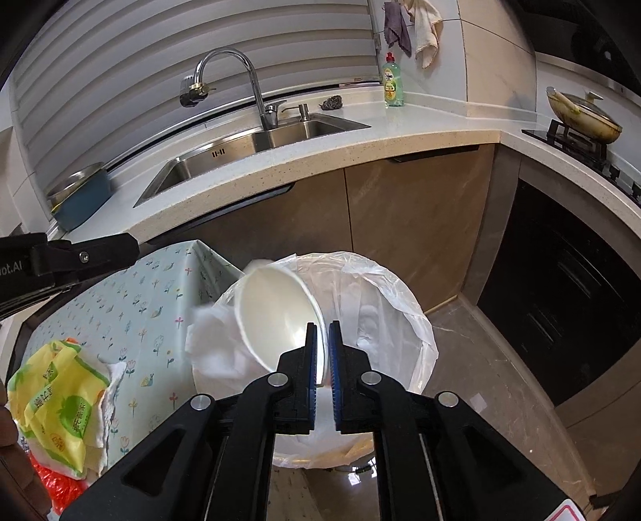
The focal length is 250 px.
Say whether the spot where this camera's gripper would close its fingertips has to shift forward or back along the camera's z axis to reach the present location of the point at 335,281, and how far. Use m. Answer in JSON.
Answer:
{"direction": "forward", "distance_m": 0.205}

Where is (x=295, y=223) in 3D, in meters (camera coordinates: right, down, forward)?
(-0.053, -0.092, 0.491)

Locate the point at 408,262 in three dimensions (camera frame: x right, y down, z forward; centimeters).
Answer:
(25.6, -2.1, 70.7)

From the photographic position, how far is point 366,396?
73 millimetres

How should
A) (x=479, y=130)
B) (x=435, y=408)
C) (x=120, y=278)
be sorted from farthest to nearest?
(x=479, y=130)
(x=120, y=278)
(x=435, y=408)

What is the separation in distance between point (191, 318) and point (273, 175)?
10.47 inches

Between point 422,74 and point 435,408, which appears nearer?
point 435,408

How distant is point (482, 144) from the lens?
0.517m

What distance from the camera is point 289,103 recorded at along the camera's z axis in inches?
30.14

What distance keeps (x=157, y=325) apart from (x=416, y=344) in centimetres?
29.9

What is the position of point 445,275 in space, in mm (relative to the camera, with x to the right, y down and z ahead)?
(462, 24, 849)

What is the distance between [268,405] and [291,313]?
7.1 cm

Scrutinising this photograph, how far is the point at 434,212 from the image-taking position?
2.022 ft

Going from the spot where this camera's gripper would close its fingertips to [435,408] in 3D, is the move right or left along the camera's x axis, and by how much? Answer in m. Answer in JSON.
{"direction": "right", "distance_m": 0.033}

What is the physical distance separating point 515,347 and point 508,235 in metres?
0.455

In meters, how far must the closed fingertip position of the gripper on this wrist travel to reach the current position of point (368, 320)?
0.217

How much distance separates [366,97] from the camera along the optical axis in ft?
2.814

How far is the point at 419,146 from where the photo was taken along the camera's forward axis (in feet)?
1.487

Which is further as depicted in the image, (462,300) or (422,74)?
(462,300)

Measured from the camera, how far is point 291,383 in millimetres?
75

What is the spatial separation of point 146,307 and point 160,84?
2.881 feet

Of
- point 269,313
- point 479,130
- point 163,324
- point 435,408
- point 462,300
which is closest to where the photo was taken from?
point 435,408

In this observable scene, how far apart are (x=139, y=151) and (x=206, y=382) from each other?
0.988 metres

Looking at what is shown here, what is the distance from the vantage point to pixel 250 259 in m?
0.505

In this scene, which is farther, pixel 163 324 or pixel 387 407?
pixel 163 324

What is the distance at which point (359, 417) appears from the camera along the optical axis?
65mm

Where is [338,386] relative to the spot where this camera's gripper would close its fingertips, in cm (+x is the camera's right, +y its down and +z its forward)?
(0.4, 0.3, -5.2)
